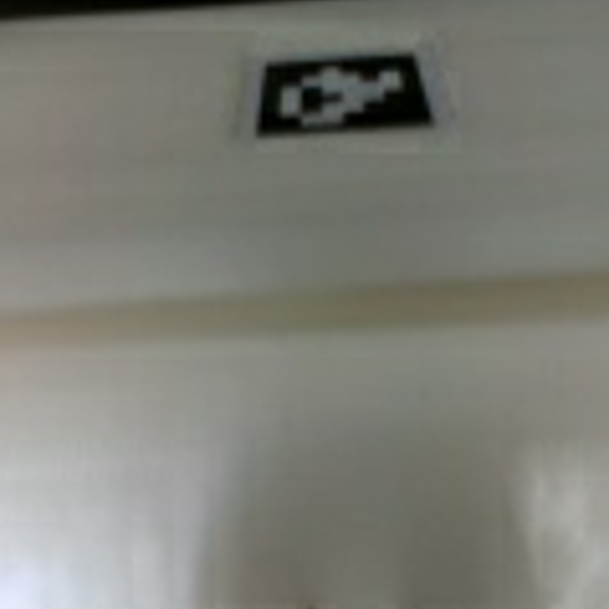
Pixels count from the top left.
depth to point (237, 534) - 0.078 metres
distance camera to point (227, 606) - 0.080 metres
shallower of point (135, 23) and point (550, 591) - point (550, 591)
